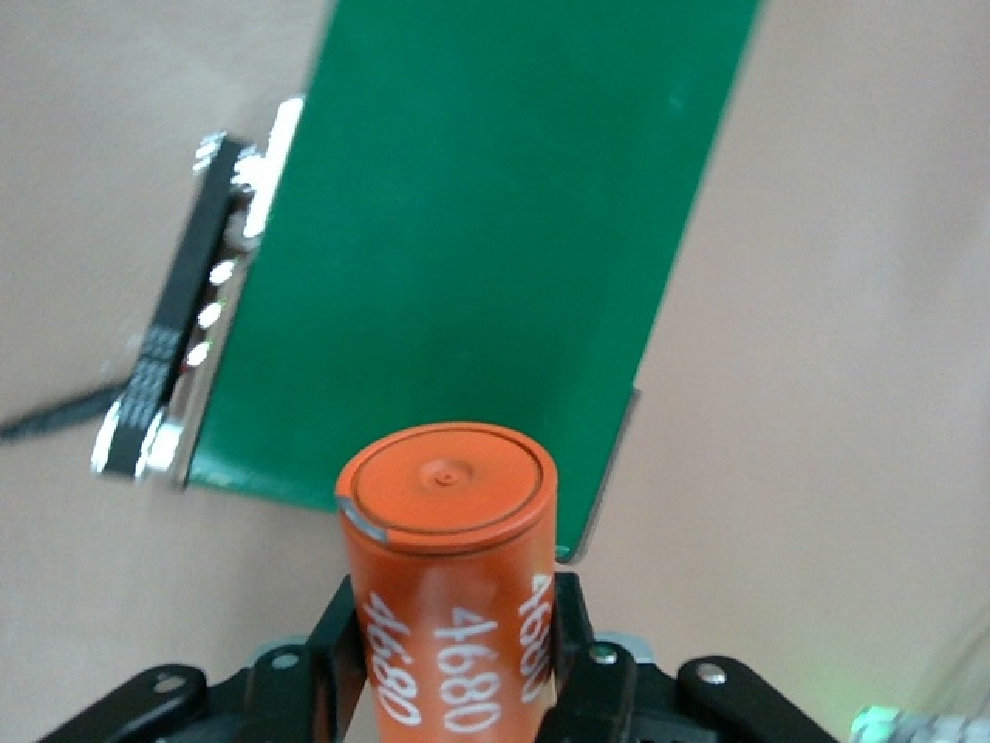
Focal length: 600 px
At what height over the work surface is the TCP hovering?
~134 millimeters
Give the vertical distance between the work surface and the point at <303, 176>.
~70 millimeters
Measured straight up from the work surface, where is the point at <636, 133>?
~72 millimeters
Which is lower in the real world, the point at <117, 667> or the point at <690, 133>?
The point at <117, 667>
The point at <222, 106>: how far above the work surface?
~0 millimeters
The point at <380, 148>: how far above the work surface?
~70 millimeters
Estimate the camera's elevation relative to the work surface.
~281 millimeters
